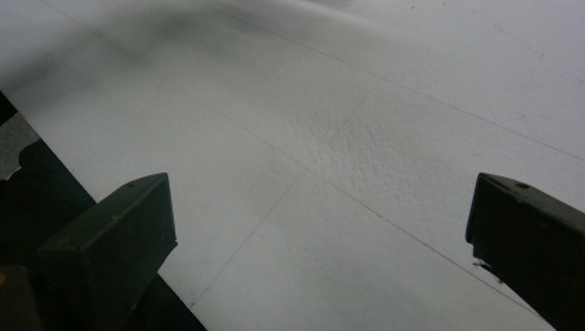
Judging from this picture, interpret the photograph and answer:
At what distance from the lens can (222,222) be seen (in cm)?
19.3

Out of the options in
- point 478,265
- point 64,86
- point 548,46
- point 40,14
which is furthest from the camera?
point 40,14

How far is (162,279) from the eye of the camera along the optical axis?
183 mm

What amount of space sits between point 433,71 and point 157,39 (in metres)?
0.259

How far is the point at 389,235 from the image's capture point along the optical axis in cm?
17.1

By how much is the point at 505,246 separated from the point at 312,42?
223 mm

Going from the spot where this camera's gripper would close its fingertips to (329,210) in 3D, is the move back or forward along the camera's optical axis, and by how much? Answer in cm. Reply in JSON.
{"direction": "forward", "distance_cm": 7.2}

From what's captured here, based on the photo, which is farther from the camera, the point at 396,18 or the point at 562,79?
the point at 396,18

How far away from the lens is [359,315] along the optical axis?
0.508 feet

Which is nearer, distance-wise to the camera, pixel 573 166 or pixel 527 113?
pixel 573 166

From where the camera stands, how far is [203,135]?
230mm

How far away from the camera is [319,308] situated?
0.160 m

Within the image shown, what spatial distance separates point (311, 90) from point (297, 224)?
0.348 feet

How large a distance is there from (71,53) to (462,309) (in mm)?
410

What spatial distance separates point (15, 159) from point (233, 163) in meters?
0.341

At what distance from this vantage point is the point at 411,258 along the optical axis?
163mm

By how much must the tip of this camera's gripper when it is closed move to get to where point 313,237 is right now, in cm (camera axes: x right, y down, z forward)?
(0.4, 3.7, 6.6)

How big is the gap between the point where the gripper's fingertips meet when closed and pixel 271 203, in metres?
0.086

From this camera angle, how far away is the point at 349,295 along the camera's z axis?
160 mm

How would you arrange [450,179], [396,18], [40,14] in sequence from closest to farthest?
1. [450,179]
2. [396,18]
3. [40,14]

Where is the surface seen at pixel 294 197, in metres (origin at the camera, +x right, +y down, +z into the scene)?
(0.002, 0.021, 0.192)

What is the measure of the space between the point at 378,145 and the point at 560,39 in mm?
155

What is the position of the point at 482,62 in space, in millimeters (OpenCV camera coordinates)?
(137, -74, 215)

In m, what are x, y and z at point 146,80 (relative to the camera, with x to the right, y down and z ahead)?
(-0.133, -0.077, 0.273)

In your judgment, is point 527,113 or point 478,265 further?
point 527,113

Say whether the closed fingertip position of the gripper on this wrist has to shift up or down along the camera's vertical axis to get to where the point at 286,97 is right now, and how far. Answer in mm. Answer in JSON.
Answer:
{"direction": "up", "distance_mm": 59}

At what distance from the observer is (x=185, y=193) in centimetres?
20.9
